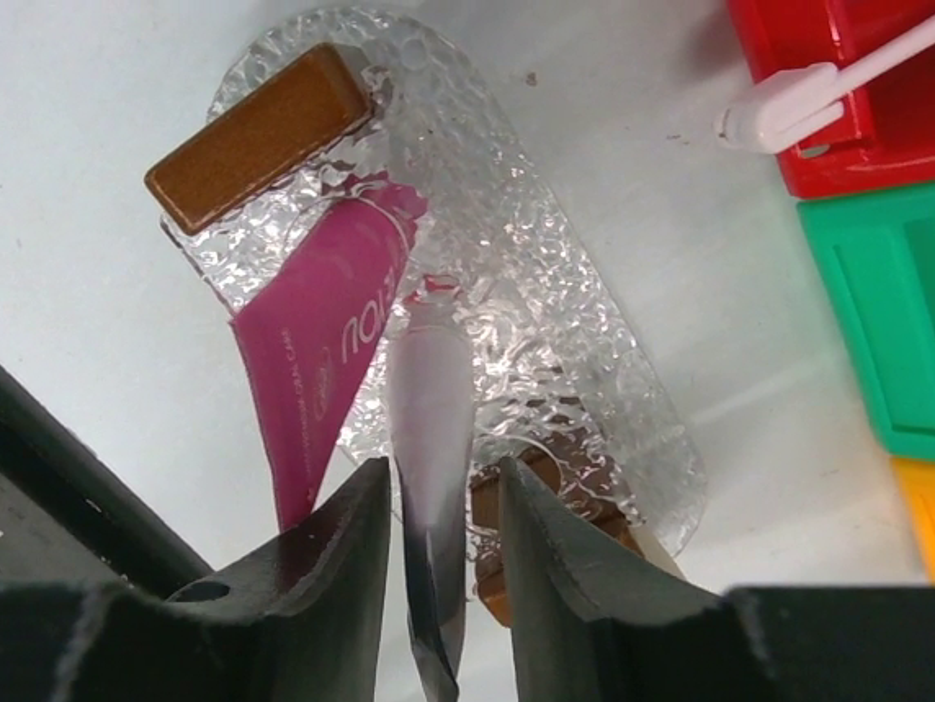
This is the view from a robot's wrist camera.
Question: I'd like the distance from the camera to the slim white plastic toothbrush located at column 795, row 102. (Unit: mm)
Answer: about 176 millimeters

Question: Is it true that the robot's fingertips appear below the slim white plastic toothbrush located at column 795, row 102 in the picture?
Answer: yes

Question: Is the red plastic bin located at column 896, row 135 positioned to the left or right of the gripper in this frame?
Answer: right

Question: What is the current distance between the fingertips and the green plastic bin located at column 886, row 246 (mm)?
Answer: about 172 millimeters

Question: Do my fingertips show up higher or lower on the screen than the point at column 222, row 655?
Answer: higher

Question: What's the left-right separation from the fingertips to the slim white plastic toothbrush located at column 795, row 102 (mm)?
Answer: right by 98 millimeters

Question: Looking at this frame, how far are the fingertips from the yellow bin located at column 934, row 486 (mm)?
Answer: about 233 millimeters

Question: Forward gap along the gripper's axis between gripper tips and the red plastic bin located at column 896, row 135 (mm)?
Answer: about 103 millimeters

